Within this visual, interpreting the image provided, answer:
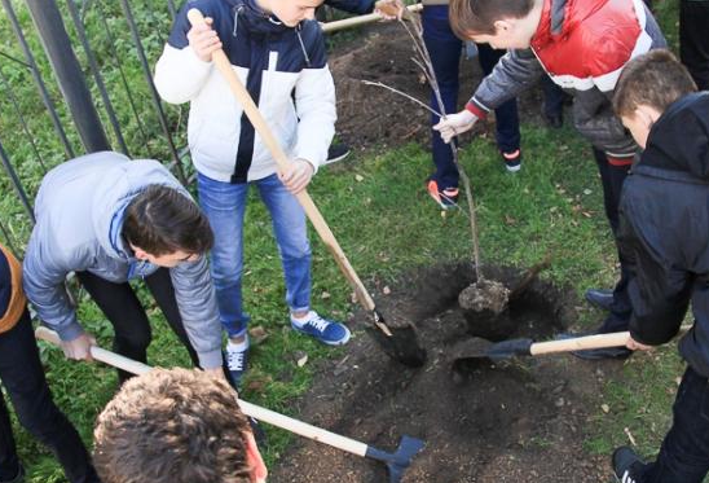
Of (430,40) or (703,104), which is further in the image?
(430,40)

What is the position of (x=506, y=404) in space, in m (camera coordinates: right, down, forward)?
(0.71, 0.76, 3.73)

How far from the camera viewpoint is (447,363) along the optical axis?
394 centimetres

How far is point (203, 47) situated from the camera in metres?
3.21

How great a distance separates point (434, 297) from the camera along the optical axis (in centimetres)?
446

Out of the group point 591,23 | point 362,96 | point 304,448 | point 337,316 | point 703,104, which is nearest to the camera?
point 703,104

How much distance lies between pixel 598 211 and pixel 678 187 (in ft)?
8.89

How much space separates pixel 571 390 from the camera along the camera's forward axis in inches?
147

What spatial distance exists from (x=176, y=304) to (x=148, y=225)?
2.77 ft

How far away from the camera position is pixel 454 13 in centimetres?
327

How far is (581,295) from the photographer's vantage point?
13.8 ft

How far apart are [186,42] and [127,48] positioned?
162 inches

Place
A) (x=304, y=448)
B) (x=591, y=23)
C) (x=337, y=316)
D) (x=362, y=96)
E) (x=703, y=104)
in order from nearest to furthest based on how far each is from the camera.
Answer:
(x=703, y=104), (x=591, y=23), (x=304, y=448), (x=337, y=316), (x=362, y=96)

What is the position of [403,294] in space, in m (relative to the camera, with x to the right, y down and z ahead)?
(0.27, 0.30, 4.50)

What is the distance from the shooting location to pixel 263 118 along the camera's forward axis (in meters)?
3.51

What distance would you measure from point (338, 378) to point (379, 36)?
370 cm

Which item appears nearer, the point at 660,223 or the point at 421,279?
the point at 660,223

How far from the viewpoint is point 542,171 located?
517 cm

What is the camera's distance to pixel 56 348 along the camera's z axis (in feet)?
14.8

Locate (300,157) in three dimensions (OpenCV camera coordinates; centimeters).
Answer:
(-23, -37, 358)

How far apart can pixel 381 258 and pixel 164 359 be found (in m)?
1.34

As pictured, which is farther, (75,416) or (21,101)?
(21,101)

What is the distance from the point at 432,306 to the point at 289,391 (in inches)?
36.7
